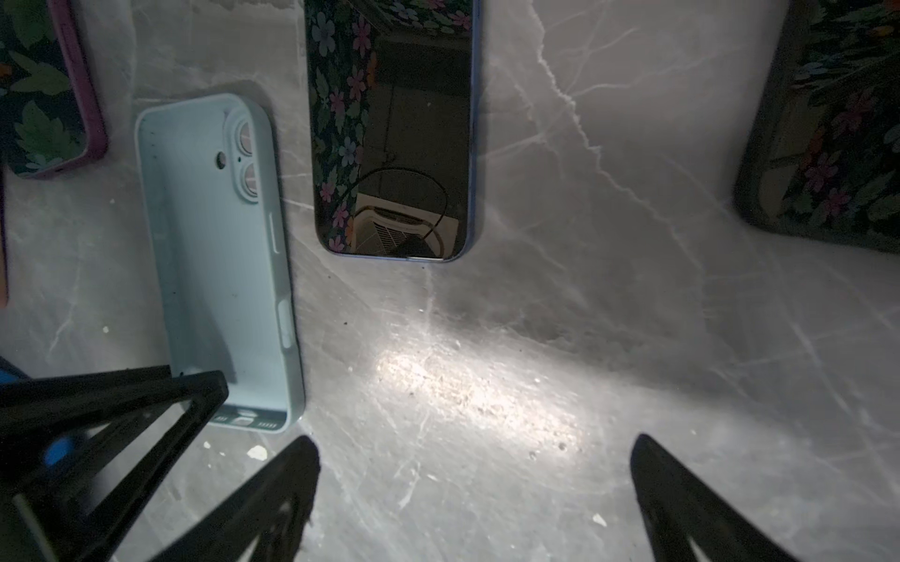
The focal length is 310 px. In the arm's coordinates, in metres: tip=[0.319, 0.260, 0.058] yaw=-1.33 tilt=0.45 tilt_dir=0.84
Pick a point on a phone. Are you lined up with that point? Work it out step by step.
Phone: at (394, 136)
Where the gripper would land: (491, 386)
Gap right in the picture ≈ -0.040 m
Gap up in the picture ≈ 0.100 m
Picture right, in the arm's axes = (cos(yaw), sin(yaw)) = (cos(-1.33), sin(-1.33)) = (0.238, -0.971)
Picture up, in the arm's axes = (-sin(yaw), cos(yaw)) = (0.971, 0.238)
Move = gap right · picture right + gap up · picture up = -0.040 · (0.238, -0.971) + 0.100 · (0.971, 0.238) = (0.088, 0.063) m
New position = tip + move = (0.319, 0.260) + (0.088, 0.063) = (0.407, 0.323) m
Distance to move = √(0.088² + 0.063²) = 0.108 m
Lined up (within 0.02 m)? 0.108 ≥ 0.02, so no
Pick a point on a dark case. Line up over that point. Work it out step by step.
Dark case: at (828, 145)
Where the gripper would land: (491, 386)
Gap right in the picture ≈ 0.103 m
Gap up in the picture ≈ 0.085 m
Picture right, in the arm's axes = (cos(yaw), sin(yaw)) = (cos(-1.33), sin(-1.33)) = (0.238, -0.971)
Picture up, in the arm's axes = (-sin(yaw), cos(yaw)) = (0.971, 0.238)
Move = gap right · picture right + gap up · picture up = 0.103 · (0.238, -0.971) + 0.085 · (0.971, 0.238) = (0.107, -0.080) m
New position = tip + move = (0.319, 0.260) + (0.107, -0.080) = (0.426, 0.180) m
Distance to move = √(0.107² + (-0.080)²) = 0.134 m
Already lined up (within 0.02 m)? 0.134 ≥ 0.02, so no
